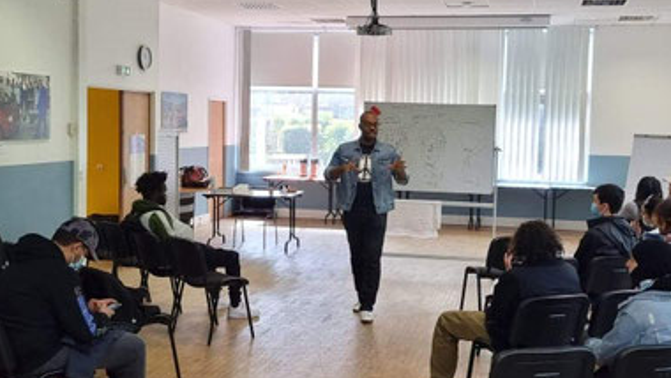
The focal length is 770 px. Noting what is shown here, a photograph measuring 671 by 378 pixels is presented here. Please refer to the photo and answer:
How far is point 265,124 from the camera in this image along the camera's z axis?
1430 cm

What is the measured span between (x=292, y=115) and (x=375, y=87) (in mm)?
1666

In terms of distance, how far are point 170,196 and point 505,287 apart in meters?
7.50

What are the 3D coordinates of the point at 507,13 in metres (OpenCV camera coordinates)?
(2.64, -2.69, 11.74)

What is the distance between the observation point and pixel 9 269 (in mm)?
3661

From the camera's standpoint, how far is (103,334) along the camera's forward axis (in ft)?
13.0

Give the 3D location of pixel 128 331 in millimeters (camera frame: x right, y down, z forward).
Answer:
(-1170, 802, 4415)

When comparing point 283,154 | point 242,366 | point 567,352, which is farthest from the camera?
point 283,154

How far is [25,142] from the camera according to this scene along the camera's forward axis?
24.8 feet

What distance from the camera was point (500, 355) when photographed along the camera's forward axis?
3026mm

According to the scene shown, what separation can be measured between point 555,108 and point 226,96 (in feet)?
18.6

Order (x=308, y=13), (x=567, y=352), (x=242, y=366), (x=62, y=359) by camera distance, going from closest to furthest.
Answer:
(x=567, y=352) < (x=62, y=359) < (x=242, y=366) < (x=308, y=13)

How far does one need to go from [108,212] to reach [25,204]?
76.5 inches

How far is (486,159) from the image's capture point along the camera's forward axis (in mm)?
10846

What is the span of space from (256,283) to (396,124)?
3906mm

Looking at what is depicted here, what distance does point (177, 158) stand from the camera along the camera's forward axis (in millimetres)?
10986

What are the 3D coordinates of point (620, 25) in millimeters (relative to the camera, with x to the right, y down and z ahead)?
(4752, -2722, 12736)

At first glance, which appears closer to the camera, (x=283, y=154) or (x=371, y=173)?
(x=371, y=173)

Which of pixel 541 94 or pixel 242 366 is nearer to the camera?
pixel 242 366

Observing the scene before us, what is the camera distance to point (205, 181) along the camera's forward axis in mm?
10998

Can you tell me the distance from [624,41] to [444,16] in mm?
3202

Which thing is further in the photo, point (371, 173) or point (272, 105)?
point (272, 105)

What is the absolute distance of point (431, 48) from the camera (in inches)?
521
